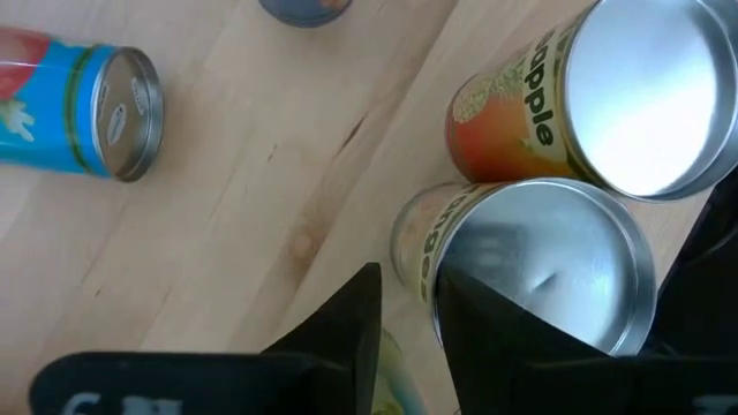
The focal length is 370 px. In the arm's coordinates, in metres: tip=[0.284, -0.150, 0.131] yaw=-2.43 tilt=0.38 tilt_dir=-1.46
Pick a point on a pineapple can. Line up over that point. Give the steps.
Pineapple can: pixel (623, 93)
Where the gripper would land: (353, 240)
Offset right in the image ≈ 0.065 m
Offset up in the image ≈ 0.055 m
Image right, in the arm's axes = (cos(yaw), sin(yaw)) = (cos(-2.43), sin(-2.43)) = (-0.757, -0.653)
Image up, in the arm's axes = (-sin(yaw), cos(yaw)) = (0.653, -0.757)
Move = offset right · image right + offset up · image up = 0.065 · (-0.757, -0.653) + 0.055 · (0.653, -0.757) = (-0.013, -0.084) m
New position = tip + move = (0.284, -0.150) + (-0.013, -0.084) = (0.271, -0.234) m
Distance to move = √((-0.013)² + (-0.084)²) = 0.085 m
Lined up already (within 0.02 m)? 0.085 ≥ 0.02, so no
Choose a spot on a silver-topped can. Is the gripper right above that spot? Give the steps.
Silver-topped can: pixel (543, 265)
Where the gripper would land: (353, 240)
Offset right in the image ≈ 0.043 m
Offset up in the image ≈ 0.002 m
Image right, in the arm's axes = (cos(yaw), sin(yaw)) = (cos(-2.43), sin(-2.43)) = (-0.757, -0.653)
Image up, in the arm's axes = (-sin(yaw), cos(yaw)) = (0.653, -0.757)
Move = offset right · image right + offset up · image up = 0.043 · (-0.757, -0.653) + 0.002 · (0.653, -0.757) = (-0.031, -0.030) m
New position = tip + move = (0.284, -0.150) + (-0.031, -0.030) = (0.253, -0.180) m
Distance to move = √((-0.031)² + (-0.030)²) = 0.043 m
Lined up (within 0.02 m)? 0.043 ≥ 0.02, so no
